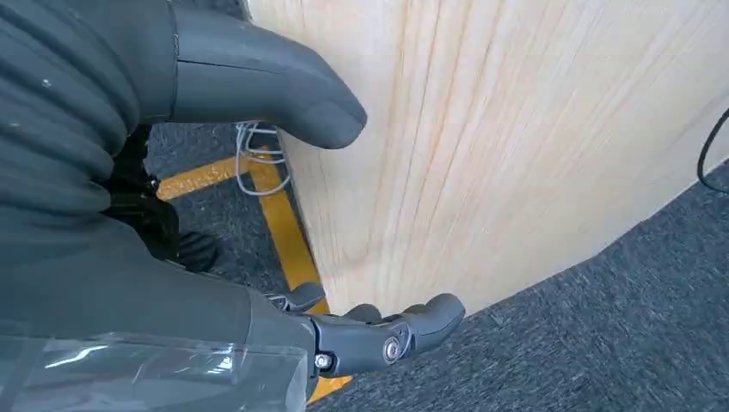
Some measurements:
Of the spot at (537, 285) and the spot at (346, 32), the camera is farther from the spot at (537, 285).
The estimated distance from the spot at (537, 285) to the spot at (649, 367) is 18.1 centimeters.
Along the camera's viewing axis, the spot at (649, 367) is 52.2 centimeters out.
The depth of the spot at (702, 195) is 63.7 centimeters.
